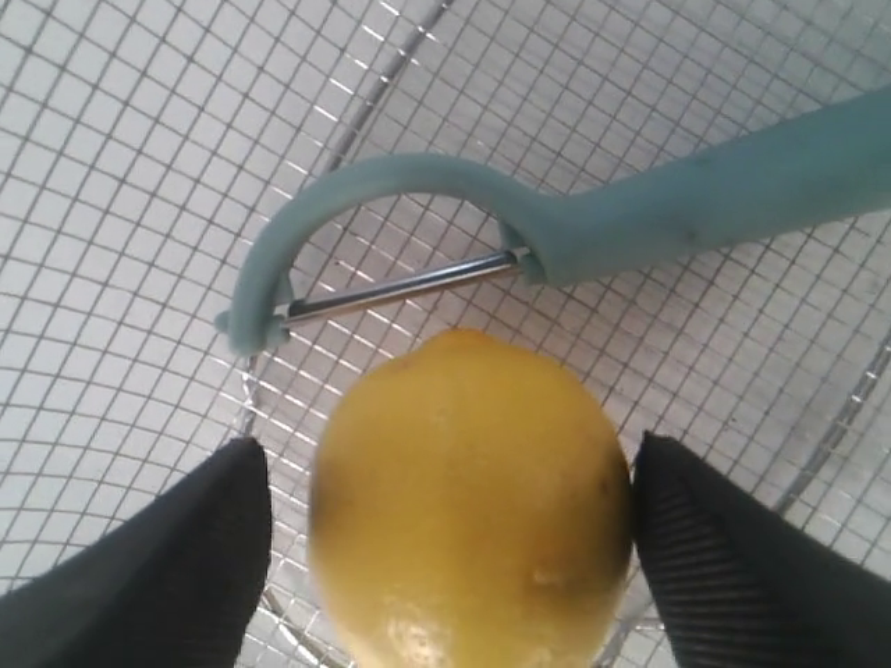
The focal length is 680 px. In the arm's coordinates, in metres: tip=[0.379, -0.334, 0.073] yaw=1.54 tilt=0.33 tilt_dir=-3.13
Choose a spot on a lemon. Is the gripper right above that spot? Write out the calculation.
Lemon: at (472, 501)
Going straight down, the gripper lands at: (452, 485)
Gap right in the picture ≈ 0.003 m
Gap up in the picture ≈ 0.004 m
Picture right, in the arm's axes = (cos(yaw), sin(yaw)) = (cos(1.54), sin(1.54)) = (0.031, 1.000)
Picture up, in the arm's axes = (-sin(yaw), cos(yaw)) = (-1.000, 0.031)
Move = gap right · picture right + gap up · picture up = 0.003 · (0.031, 1.000) + 0.004 · (-1.000, 0.031) = (-0.004, 0.003) m
Goal = tip + move = (0.379, -0.334) + (-0.004, 0.003) = (0.375, -0.331) m
Distance to move = √((-0.004)² + 0.003²) = 0.005 m
Lined up (within 0.02 m)? 0.005 < 0.02, so yes
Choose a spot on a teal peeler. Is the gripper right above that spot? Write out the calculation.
Teal peeler: at (670, 209)
Going straight down, the gripper lands at: (452, 485)
Gap right in the picture ≈ 0.040 m
Gap up in the picture ≈ 0.050 m
Picture right, in the arm's axes = (cos(yaw), sin(yaw)) = (cos(1.54), sin(1.54)) = (0.031, 1.000)
Picture up, in the arm's axes = (-sin(yaw), cos(yaw)) = (-1.000, 0.031)
Move = gap right · picture right + gap up · picture up = 0.040 · (0.031, 1.000) + 0.050 · (-1.000, 0.031) = (-0.049, 0.042) m
Goal = tip + move = (0.379, -0.334) + (-0.049, 0.042) = (0.330, -0.292) m
Distance to move = √((-0.049)² + 0.042²) = 0.065 m
Lined up (within 0.02 m)? 0.065 ≥ 0.02, so no
